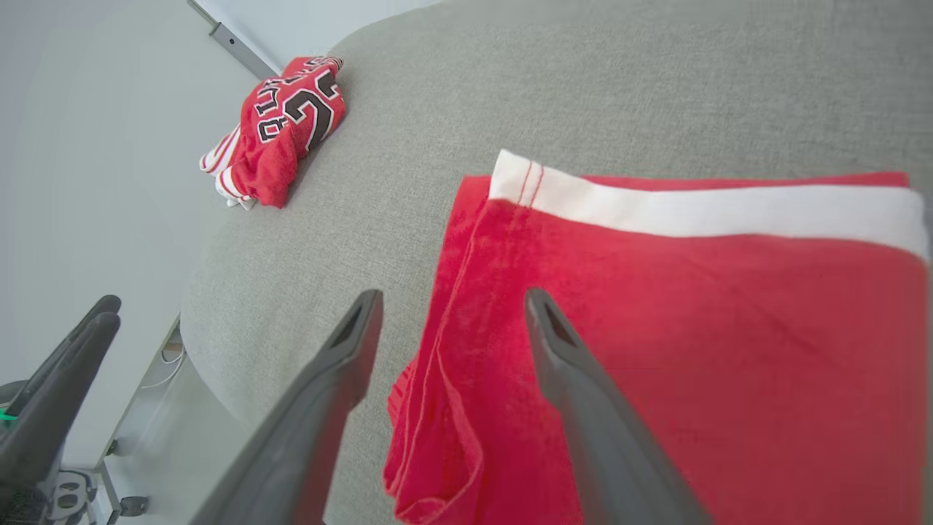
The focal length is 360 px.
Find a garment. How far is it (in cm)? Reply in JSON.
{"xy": [293, 111], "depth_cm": 32.1}
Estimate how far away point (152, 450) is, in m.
0.951
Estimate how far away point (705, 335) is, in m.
0.131
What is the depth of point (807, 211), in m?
0.131
